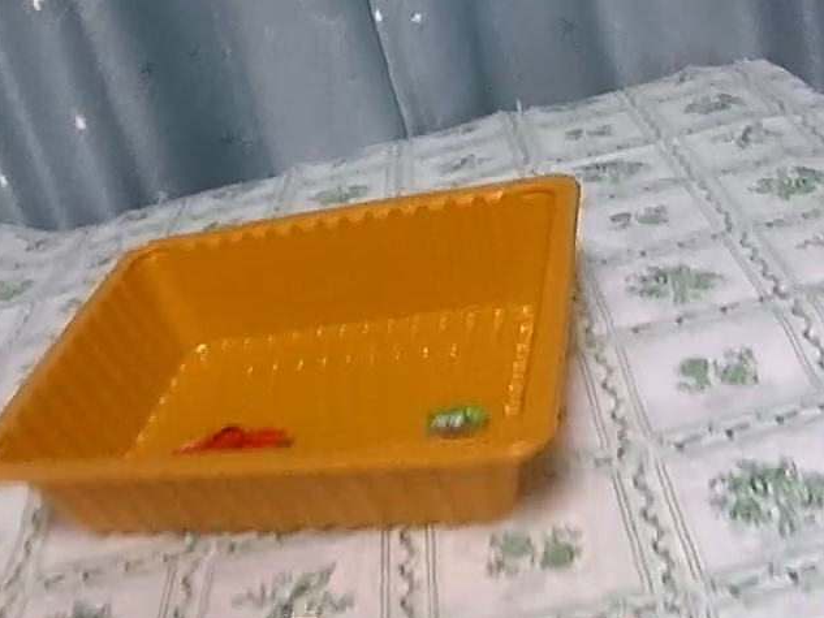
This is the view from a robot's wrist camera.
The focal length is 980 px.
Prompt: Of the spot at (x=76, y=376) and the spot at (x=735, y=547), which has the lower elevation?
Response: The spot at (x=735, y=547)

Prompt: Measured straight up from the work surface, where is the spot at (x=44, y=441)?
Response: 4.5 centimetres

